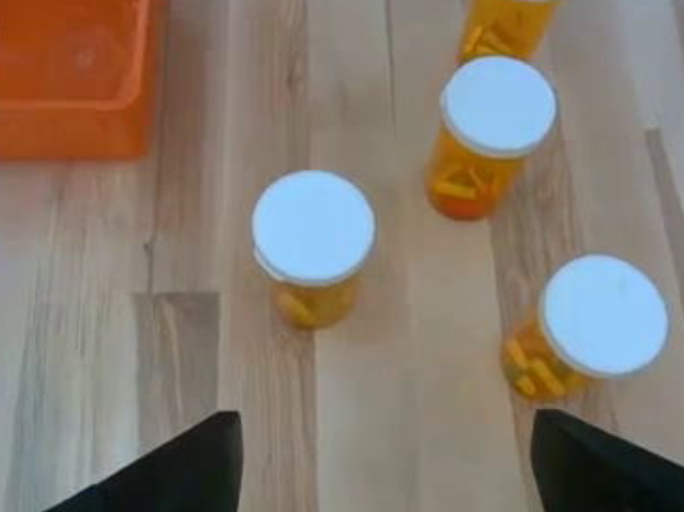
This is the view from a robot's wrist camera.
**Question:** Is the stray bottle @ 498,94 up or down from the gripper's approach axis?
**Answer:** Up.

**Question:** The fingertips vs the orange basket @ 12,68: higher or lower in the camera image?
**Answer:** Lower.

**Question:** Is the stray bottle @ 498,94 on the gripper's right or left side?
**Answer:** Right.

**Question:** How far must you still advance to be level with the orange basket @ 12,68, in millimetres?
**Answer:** 245 millimetres.

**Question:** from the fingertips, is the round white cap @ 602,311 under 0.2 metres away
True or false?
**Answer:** True.

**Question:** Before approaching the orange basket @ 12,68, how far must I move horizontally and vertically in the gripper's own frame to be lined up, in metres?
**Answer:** Left by 0.182 metres, then up by 0.079 metres.

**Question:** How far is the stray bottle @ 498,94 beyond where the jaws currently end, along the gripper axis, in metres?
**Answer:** 0.165 metres.

